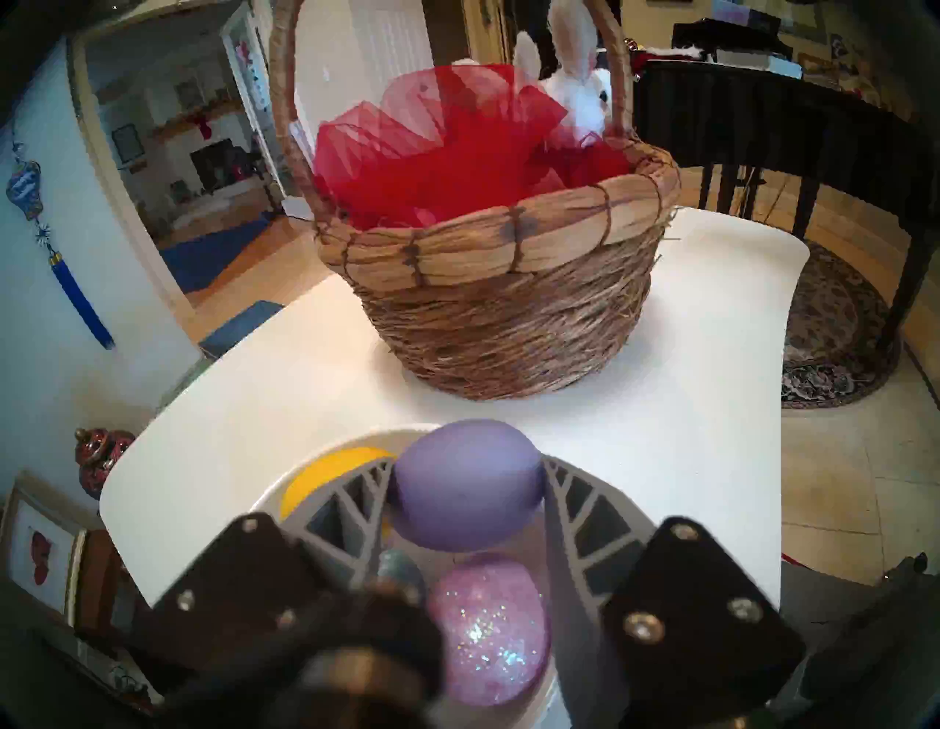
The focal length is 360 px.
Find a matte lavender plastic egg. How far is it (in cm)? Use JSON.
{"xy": [467, 484], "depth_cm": 10.3}
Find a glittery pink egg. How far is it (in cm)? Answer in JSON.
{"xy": [490, 632], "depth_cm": 9.5}
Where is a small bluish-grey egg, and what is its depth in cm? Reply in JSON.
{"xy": [399, 570], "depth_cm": 12.4}
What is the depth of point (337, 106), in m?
2.510
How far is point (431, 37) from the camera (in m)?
3.378
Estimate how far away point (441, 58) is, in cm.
357.5
